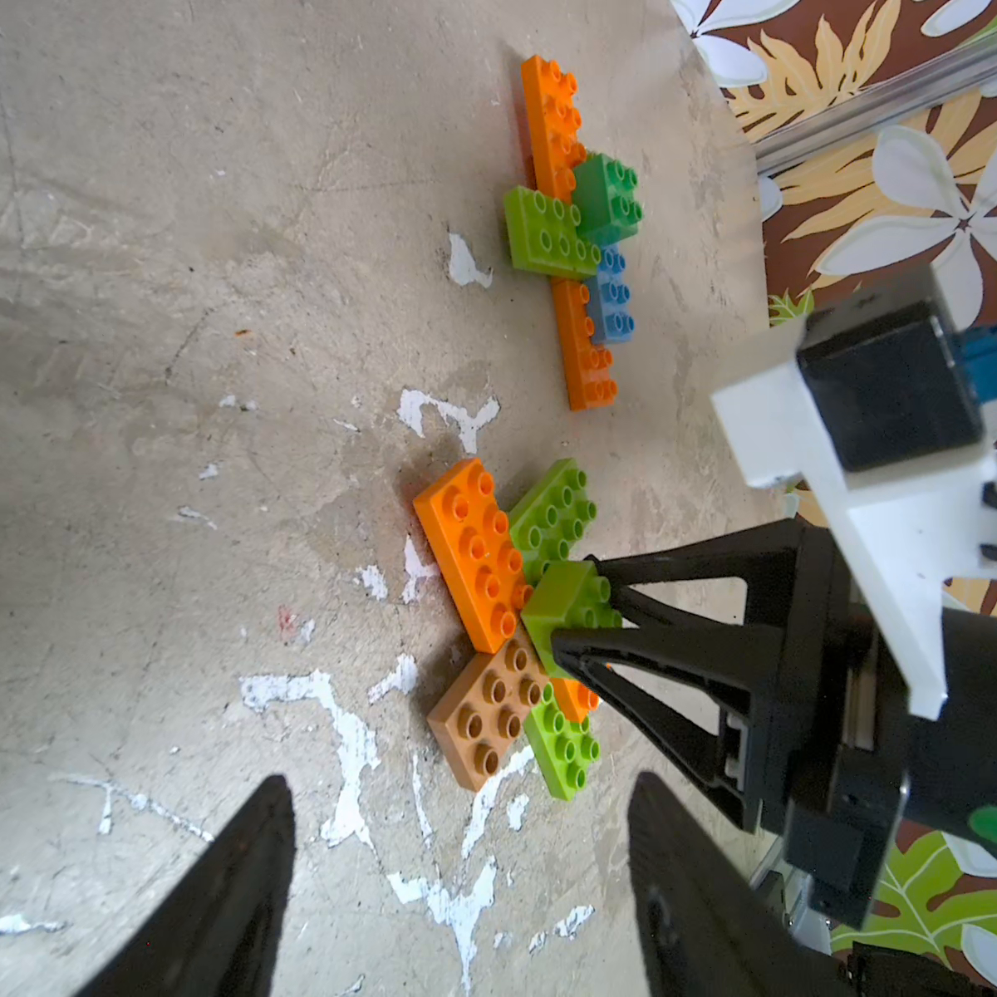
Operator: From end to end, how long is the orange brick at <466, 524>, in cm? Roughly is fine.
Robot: 7 cm
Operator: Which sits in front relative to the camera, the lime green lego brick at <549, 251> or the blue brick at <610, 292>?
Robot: The lime green lego brick
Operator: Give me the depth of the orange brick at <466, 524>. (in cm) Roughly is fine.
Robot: 20 cm
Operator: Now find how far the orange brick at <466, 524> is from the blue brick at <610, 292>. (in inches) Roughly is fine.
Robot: 6 in
